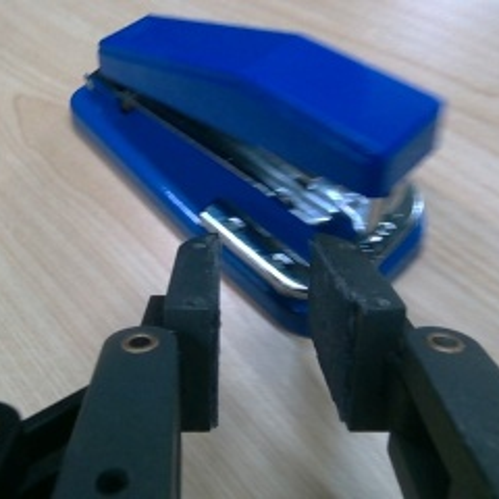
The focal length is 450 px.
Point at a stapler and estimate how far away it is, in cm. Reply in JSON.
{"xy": [269, 138], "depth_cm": 9.2}
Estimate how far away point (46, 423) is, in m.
0.062
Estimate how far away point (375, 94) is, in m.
0.094
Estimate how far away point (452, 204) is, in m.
0.147
